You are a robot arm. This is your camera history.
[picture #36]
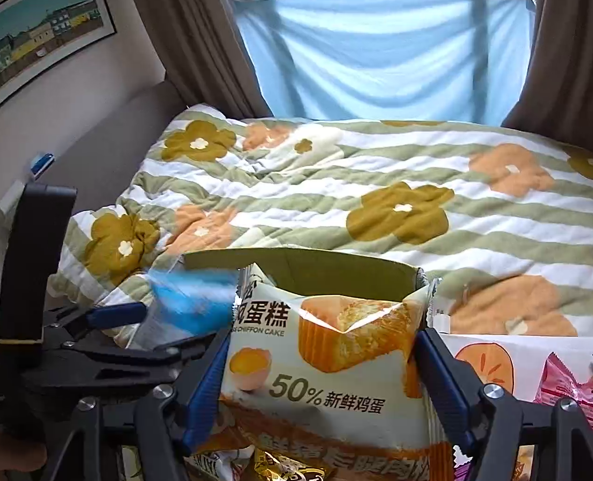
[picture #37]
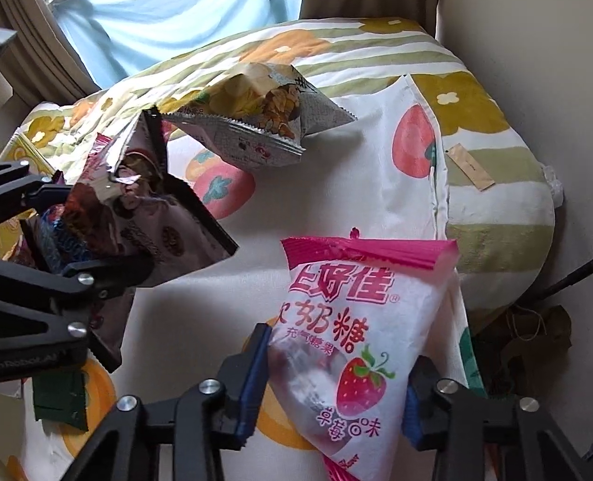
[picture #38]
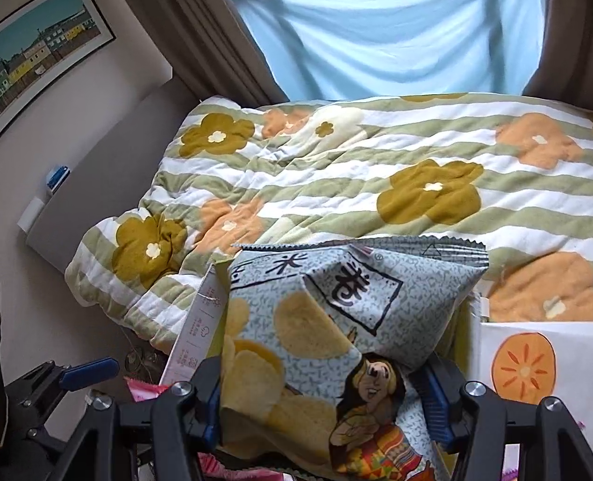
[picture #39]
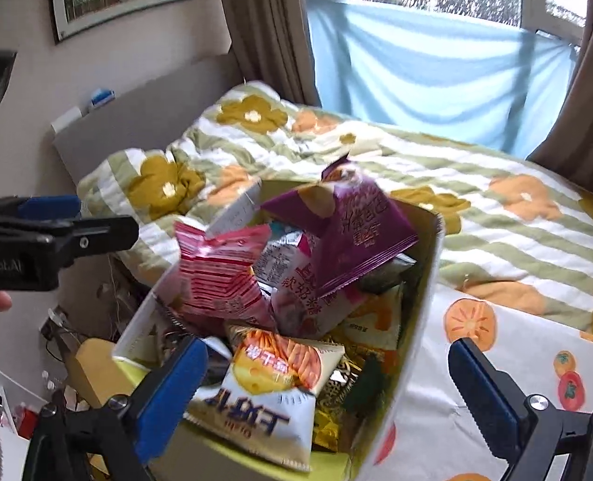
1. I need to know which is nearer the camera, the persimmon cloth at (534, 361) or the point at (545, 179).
The persimmon cloth at (534, 361), by the look of it.
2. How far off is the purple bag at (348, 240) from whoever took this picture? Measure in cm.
Roughly 26.0 centimetres.
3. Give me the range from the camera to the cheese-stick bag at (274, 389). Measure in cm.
I'd estimate 17.6 centimetres.
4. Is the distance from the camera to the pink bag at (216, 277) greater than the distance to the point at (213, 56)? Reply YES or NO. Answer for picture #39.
NO.
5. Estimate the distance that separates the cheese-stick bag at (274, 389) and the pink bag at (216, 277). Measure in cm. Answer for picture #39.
It's about 12.0 centimetres.
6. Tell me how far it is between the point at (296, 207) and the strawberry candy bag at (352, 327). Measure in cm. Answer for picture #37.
Estimated: 11.7 centimetres.
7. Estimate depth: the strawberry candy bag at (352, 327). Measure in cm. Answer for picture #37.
It's 9.3 centimetres away.
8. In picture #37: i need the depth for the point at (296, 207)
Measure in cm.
19.6 centimetres.
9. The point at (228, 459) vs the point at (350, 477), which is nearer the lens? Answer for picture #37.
The point at (350, 477) sits closer.
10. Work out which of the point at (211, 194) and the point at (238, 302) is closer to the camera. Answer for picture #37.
Looks like the point at (238, 302).
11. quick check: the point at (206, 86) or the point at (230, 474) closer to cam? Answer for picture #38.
Looks like the point at (230, 474).
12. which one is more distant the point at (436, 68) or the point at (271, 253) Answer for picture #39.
The point at (436, 68) is farther.
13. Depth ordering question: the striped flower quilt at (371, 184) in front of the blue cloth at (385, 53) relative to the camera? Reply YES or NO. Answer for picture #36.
YES.
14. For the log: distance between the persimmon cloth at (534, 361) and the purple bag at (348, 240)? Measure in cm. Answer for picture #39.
Roughly 28.8 centimetres in a straight line.
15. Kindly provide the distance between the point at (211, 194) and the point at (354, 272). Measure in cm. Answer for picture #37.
Around 15.5 centimetres, point to point.
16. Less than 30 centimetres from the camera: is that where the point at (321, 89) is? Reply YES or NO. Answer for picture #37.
NO.
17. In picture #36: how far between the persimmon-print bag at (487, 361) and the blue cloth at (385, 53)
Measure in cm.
121.4 centimetres or so.
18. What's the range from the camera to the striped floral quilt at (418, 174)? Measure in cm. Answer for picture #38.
The striped floral quilt at (418, 174) sits about 65.4 centimetres away.
